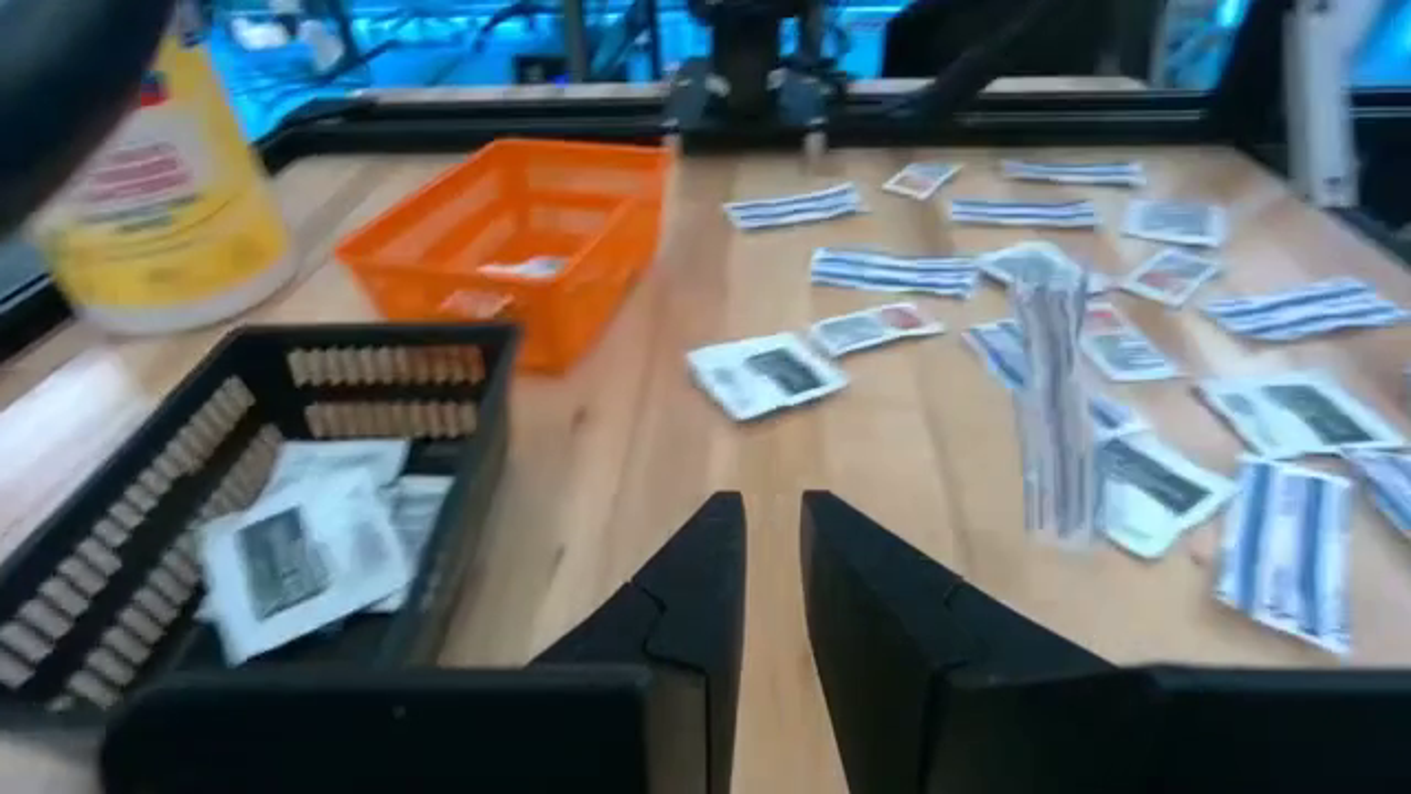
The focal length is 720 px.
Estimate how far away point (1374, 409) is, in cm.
29.2
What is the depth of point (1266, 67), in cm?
48.8
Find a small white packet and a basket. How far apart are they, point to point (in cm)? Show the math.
Small white packet: pixel (854, 331), depth ≈ 34.7 cm
Basket: pixel (541, 197), depth ≈ 43.1 cm
Difference across the image ≈ 19.4 cm
Depth difference = 43.1 − 34.7 = 8.4 cm
Total distance = √(difference across the image² + depth difference²) = √(19.4² + 8.4²) = 21.1 cm
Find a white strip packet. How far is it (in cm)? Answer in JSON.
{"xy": [305, 561], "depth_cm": 23.4}
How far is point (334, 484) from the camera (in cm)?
25.5
